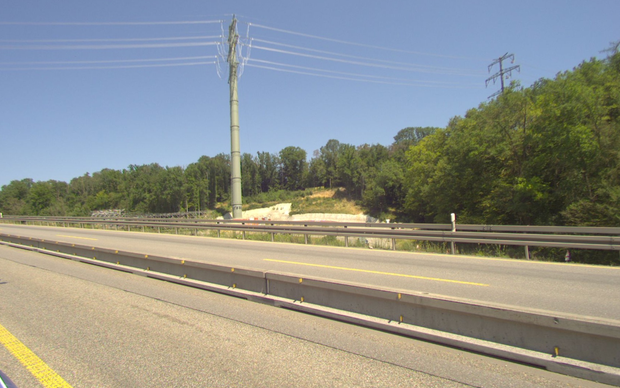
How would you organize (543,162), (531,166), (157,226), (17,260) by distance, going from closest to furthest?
(17,260)
(157,226)
(543,162)
(531,166)

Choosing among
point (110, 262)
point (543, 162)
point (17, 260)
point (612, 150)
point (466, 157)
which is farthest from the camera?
point (466, 157)

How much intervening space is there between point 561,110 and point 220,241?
190ft

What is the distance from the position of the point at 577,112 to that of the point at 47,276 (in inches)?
2039

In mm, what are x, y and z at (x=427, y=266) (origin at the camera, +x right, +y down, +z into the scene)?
(2876, 1740, 9075)

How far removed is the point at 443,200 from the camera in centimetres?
6607

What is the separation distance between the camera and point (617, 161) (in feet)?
149

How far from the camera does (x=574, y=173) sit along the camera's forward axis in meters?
44.4

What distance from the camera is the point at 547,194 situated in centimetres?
4749

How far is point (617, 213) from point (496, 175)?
25.5 m

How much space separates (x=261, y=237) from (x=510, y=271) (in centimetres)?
1175

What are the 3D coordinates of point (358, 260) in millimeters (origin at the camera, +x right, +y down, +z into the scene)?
(1339, 1830, 10296)

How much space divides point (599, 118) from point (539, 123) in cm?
1438

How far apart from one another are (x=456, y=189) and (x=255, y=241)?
164ft

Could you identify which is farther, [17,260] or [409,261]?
[17,260]

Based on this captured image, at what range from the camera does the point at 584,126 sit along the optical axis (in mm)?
41280

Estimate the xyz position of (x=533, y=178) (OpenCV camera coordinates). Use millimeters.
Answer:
(28114, -1867, 47477)

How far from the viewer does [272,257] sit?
11084mm

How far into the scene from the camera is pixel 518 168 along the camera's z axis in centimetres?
5094

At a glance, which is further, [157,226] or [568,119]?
[568,119]

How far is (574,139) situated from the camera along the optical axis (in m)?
44.5

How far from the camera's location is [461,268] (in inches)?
343

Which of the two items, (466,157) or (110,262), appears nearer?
(110,262)
